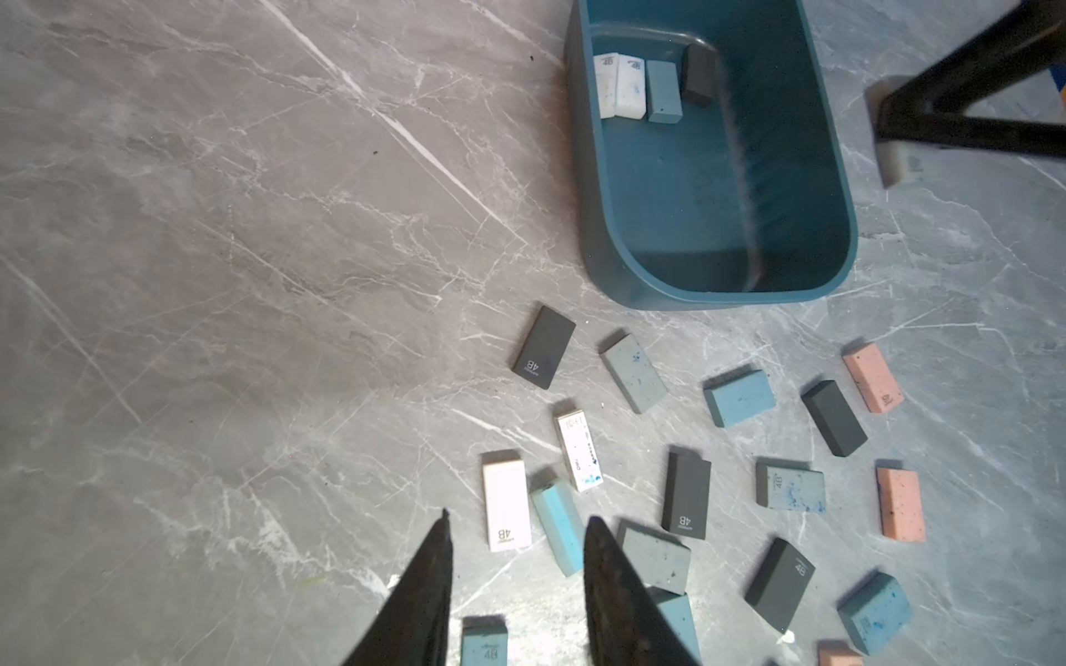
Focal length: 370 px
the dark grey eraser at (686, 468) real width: 3 centimeters
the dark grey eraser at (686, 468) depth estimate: 24 centimeters
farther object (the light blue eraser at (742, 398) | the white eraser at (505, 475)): the light blue eraser
